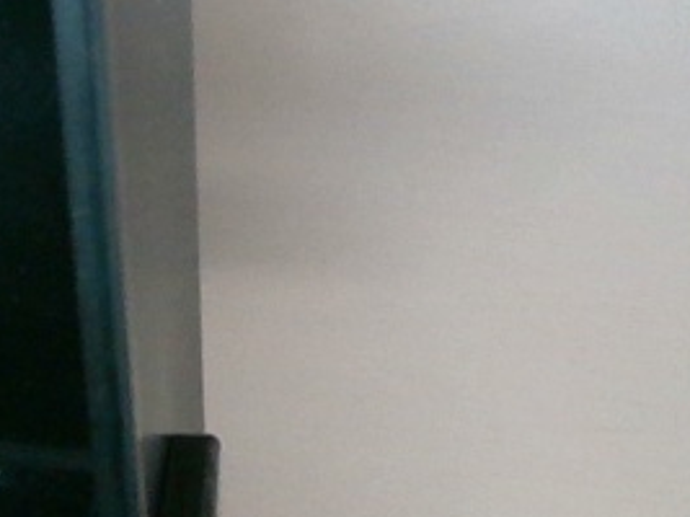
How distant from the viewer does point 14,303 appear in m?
0.223

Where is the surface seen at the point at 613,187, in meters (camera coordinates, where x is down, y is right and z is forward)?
(-0.023, 0.084, 0.327)

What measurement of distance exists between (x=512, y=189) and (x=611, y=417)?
0.284ft

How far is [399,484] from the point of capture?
14.40 inches

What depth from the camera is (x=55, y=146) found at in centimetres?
20.9

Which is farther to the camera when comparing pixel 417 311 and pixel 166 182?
pixel 417 311

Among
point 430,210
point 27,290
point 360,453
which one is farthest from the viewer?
point 360,453

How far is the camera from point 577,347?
1.137 ft

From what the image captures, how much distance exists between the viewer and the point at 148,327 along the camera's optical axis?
118 millimetres

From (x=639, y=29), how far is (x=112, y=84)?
25.0 centimetres

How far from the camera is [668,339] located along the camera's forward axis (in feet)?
1.132

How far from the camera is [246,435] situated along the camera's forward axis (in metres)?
0.360

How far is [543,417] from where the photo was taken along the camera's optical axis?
35.6cm

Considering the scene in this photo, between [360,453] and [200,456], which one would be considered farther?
[360,453]

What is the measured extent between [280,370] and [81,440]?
122mm

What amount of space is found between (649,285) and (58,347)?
0.649 ft

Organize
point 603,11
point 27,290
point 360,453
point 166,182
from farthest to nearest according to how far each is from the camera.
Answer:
point 360,453 > point 603,11 > point 27,290 > point 166,182

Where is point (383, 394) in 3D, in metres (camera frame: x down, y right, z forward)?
(0.045, 0.012, 0.354)

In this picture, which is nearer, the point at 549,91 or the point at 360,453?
the point at 549,91

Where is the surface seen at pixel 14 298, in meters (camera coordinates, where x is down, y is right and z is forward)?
(0.009, -0.075, 0.223)

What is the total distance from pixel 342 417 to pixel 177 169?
0.730 feet

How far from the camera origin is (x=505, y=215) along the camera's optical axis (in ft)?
1.085

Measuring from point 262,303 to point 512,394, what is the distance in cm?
8.9
